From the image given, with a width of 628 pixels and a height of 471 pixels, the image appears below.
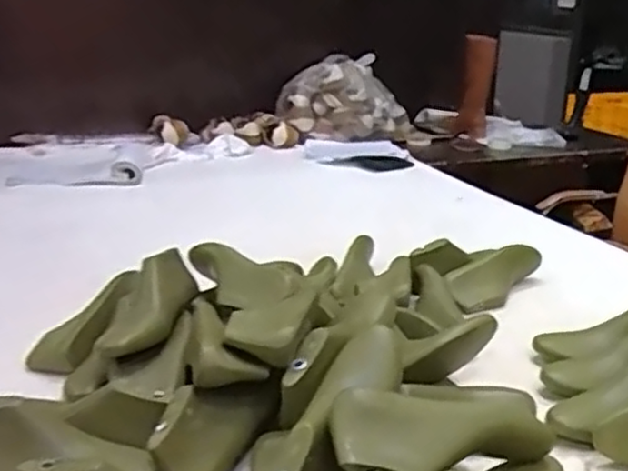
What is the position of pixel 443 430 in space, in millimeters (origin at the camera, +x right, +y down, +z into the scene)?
(133, 200, 707)

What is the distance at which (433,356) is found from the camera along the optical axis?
2.939 feet

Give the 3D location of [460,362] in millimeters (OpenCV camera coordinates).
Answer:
(194, 169, 921)

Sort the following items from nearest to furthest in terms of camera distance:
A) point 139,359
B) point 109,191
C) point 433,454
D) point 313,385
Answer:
point 433,454
point 313,385
point 139,359
point 109,191

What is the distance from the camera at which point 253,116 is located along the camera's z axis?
2.372 m

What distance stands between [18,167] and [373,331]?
4.807 feet

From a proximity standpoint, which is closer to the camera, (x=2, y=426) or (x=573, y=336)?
(x=2, y=426)

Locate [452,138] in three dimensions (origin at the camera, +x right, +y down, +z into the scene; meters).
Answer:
(0.537, -0.377, 2.732)

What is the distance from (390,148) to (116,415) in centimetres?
167.1

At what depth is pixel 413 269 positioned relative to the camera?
1.279 metres

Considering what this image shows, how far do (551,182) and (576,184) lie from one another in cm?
10.4

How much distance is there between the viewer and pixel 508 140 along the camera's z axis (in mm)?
2648

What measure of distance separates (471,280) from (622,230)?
1571 millimetres

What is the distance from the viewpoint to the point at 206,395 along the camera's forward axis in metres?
0.827

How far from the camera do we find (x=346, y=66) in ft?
7.843

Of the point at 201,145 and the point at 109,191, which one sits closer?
the point at 109,191

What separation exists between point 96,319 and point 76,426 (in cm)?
25.7

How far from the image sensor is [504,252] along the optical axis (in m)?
1.339

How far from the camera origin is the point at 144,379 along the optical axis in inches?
35.11

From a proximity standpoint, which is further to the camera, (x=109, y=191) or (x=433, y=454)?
(x=109, y=191)

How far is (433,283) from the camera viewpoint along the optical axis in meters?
1.253

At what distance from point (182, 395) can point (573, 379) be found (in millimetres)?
528

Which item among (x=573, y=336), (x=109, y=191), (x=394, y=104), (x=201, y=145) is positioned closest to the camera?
(x=573, y=336)
